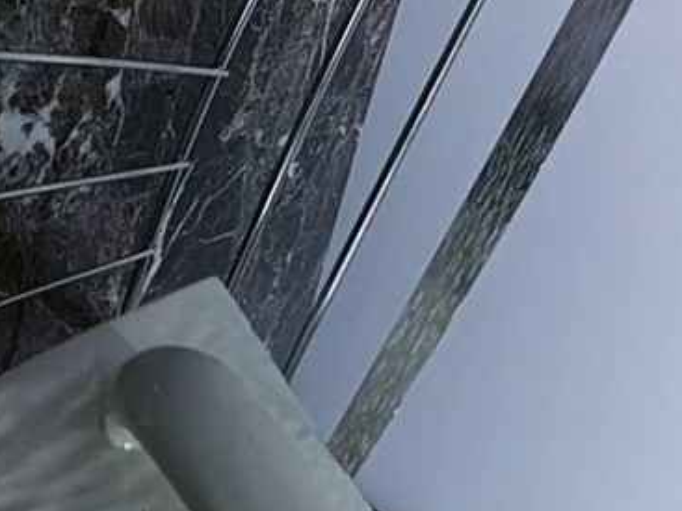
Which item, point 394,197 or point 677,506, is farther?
point 677,506

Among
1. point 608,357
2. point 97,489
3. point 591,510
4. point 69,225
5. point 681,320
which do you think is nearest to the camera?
point 97,489

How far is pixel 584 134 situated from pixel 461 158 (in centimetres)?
8.9

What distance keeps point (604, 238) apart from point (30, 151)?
0.36 meters

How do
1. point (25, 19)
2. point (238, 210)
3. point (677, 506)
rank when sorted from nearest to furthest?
point (25, 19) < point (238, 210) < point (677, 506)

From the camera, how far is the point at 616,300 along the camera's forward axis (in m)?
0.43

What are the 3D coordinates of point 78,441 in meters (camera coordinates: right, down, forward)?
(-0.048, 0.033, 0.106)

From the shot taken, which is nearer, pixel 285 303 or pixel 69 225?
pixel 69 225

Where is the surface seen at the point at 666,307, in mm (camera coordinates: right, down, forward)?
(230, 35, 410)

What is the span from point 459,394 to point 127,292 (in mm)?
420

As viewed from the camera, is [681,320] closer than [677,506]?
Yes

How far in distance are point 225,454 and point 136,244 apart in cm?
16.1

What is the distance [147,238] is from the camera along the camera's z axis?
23.5 centimetres

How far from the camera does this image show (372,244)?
1.696ft

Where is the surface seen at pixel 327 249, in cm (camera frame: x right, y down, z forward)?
(-1.0, -0.4, 47.7)

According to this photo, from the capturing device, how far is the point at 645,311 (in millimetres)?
421

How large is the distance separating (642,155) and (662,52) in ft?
0.22

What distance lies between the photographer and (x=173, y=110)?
20.8 cm

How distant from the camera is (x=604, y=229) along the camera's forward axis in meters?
0.40

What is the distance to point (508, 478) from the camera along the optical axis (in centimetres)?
64.5

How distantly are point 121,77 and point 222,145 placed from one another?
0.258ft

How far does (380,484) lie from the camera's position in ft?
2.62

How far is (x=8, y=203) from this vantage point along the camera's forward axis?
157 millimetres
